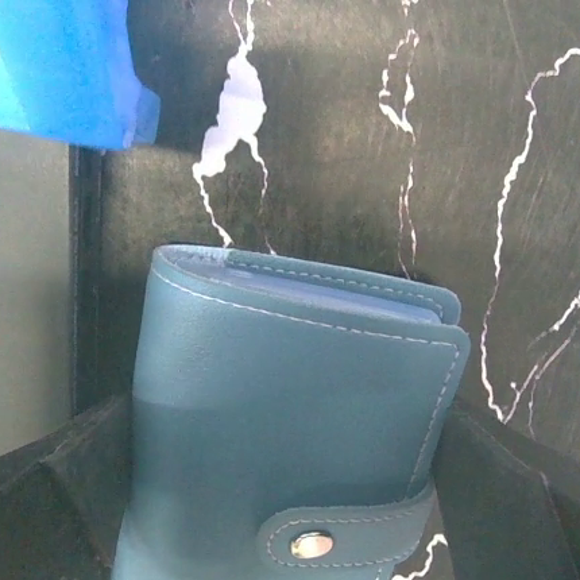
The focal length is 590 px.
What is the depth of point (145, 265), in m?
0.142
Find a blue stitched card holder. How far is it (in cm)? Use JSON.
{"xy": [300, 360], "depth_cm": 11.2}
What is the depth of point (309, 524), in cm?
12.4
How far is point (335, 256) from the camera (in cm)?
14.6
